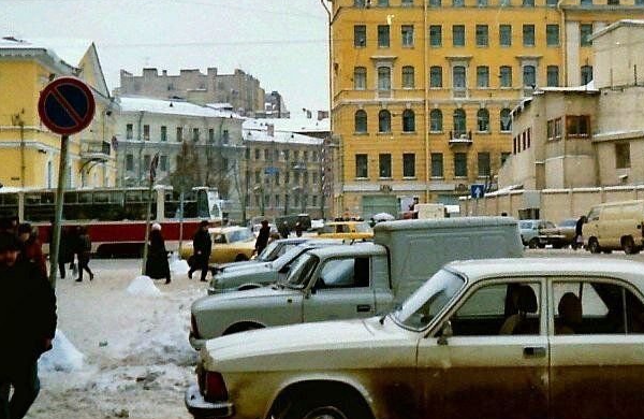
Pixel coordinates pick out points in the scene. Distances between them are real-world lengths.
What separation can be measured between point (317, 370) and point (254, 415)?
1.76ft

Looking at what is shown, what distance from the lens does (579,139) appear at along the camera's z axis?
59.6 meters

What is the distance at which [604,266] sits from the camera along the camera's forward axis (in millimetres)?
8065

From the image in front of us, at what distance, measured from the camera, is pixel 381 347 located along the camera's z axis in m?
7.82

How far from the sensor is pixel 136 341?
52.6ft

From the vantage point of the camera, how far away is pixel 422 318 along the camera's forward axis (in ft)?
26.3

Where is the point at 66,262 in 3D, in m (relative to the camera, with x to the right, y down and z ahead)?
(-9.55, 1.98, 41.62)

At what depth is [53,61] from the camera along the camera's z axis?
2358 inches

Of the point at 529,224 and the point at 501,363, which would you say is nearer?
the point at 501,363

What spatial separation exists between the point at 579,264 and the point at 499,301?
70 cm

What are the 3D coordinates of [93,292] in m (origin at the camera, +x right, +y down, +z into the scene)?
(-5.79, 2.12, 28.28)

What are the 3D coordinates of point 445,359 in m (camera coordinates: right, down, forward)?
(0.89, 1.08, 7.72)

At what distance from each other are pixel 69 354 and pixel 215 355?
6.06 meters

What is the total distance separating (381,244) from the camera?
13495 mm

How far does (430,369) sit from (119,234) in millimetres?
45386

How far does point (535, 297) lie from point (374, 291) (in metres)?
5.18

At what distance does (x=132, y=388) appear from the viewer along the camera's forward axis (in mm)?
12303

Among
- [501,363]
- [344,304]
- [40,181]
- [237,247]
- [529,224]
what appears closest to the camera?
[501,363]

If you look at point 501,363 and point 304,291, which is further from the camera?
point 304,291

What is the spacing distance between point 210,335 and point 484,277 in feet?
18.0

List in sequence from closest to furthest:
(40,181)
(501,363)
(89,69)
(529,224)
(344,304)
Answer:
(501,363) → (344,304) → (529,224) → (40,181) → (89,69)

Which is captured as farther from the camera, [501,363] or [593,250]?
[593,250]

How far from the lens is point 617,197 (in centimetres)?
5174
